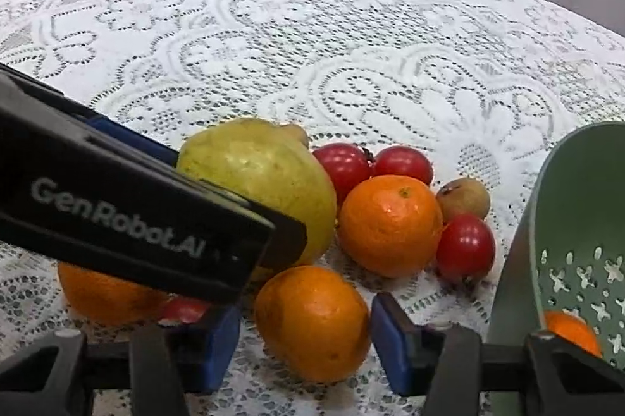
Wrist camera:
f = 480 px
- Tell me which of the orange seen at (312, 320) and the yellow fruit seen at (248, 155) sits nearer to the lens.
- the orange
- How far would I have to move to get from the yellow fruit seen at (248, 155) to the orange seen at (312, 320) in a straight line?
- 6 centimetres
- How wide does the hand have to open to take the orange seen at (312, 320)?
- 4 centimetres
